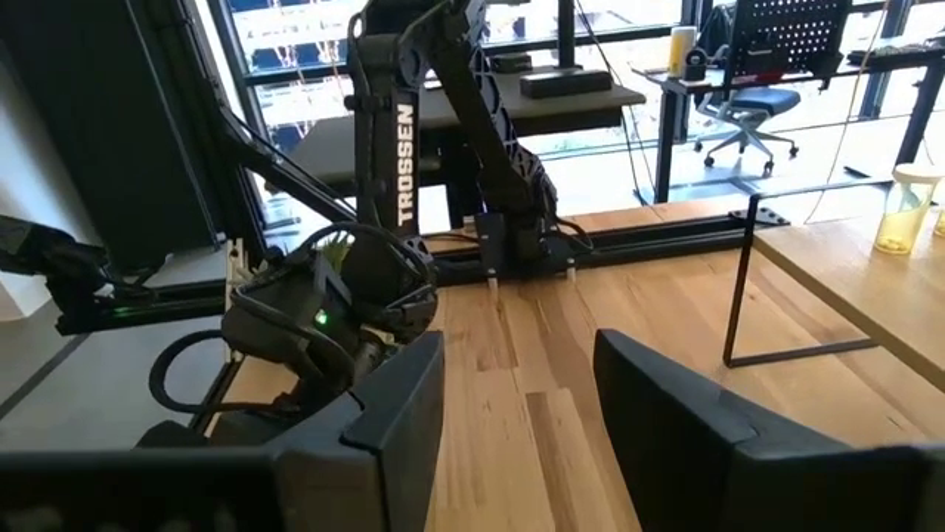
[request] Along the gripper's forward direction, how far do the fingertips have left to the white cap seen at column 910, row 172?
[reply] 24.0 centimeters
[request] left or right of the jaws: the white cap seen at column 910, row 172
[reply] right
